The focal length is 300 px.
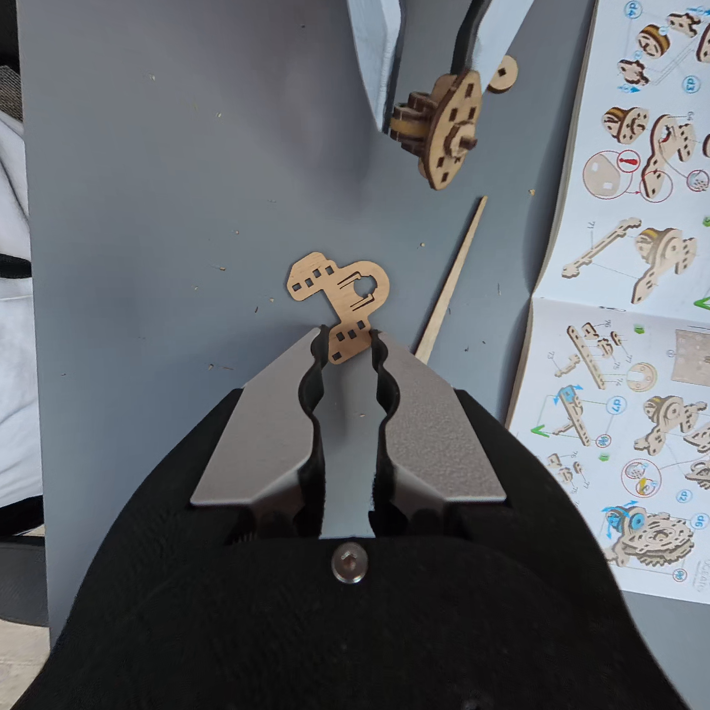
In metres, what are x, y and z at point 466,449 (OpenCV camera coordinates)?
(0.028, 0.024, 0.075)

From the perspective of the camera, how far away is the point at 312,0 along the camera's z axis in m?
0.142

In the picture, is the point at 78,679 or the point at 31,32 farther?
the point at 31,32

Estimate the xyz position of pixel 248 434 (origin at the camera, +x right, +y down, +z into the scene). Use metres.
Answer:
(-0.028, 0.021, 0.079)

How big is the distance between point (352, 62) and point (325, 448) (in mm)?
196

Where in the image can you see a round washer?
(502, 75)

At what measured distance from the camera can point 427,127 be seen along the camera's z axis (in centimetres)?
9.8

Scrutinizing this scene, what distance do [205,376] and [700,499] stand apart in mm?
277

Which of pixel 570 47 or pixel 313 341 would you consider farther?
pixel 570 47

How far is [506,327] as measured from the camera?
15.7 centimetres

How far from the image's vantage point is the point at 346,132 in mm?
148

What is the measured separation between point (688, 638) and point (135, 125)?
16.26 inches

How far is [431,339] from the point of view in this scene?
155 mm

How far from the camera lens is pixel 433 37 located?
14.2 cm

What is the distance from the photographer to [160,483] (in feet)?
0.219

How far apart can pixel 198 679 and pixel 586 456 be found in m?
0.189

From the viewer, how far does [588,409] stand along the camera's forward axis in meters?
0.155

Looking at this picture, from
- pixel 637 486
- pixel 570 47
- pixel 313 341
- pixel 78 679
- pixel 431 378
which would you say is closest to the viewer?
pixel 78 679
